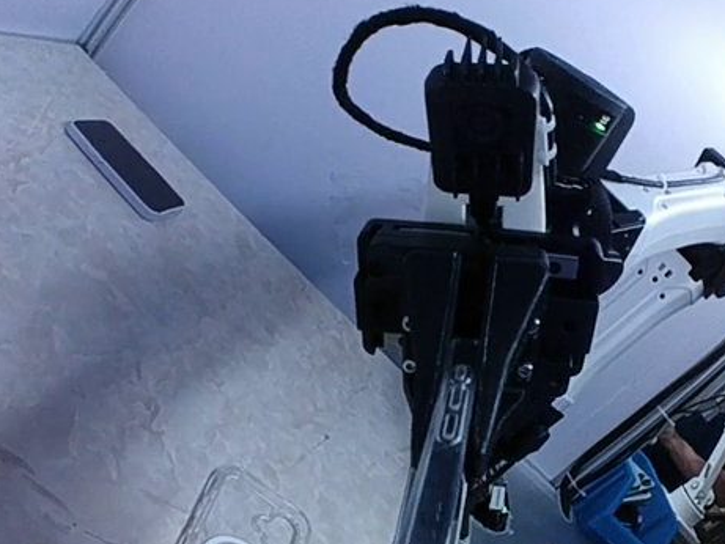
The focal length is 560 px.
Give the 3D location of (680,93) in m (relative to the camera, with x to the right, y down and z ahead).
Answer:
(0.421, -0.247, 0.637)

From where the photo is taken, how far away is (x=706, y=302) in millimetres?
694

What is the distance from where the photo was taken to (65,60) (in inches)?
25.10

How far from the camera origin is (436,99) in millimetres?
167

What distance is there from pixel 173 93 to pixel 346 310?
41.7 centimetres

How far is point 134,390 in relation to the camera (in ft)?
1.17

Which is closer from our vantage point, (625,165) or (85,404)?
(85,404)

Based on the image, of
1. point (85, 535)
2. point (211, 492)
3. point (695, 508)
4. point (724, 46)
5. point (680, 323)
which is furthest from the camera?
point (695, 508)

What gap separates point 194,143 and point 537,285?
0.70 m

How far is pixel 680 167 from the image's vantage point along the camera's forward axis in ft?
2.17

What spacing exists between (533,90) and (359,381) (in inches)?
19.21

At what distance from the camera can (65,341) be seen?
0.34 meters

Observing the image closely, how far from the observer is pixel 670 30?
619 mm

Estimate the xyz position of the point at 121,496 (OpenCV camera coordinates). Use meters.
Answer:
(-0.141, 0.127, 0.284)

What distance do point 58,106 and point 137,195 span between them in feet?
0.54

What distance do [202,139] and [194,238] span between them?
27.3cm

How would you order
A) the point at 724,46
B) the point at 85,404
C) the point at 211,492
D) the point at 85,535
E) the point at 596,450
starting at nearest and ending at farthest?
the point at 85,535 → the point at 85,404 → the point at 211,492 → the point at 724,46 → the point at 596,450

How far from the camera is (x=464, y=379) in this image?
170 millimetres

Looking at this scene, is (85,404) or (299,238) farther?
(299,238)

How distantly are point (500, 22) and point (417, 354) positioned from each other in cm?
61.9

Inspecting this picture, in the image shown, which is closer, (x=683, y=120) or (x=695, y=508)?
(x=683, y=120)

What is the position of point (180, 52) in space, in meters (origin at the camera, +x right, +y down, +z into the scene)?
(-0.275, -0.330, 0.763)

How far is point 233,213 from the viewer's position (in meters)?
0.69
